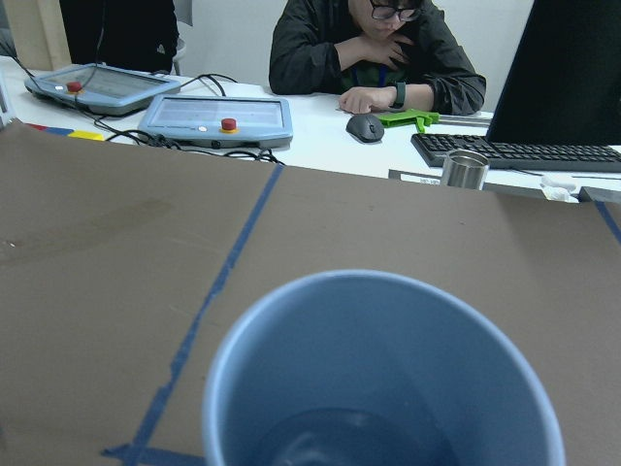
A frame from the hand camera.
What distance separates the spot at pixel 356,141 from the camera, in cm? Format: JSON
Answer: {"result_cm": 94.0}
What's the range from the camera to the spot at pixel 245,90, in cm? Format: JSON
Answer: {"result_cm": 117.9}
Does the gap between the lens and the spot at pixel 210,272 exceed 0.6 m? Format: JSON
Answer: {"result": false}
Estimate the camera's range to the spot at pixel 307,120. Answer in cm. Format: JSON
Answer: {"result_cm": 102.2}
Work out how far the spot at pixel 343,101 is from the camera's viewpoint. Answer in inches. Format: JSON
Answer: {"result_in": 42.5}
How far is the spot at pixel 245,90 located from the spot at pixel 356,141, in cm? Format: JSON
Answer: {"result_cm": 40.3}
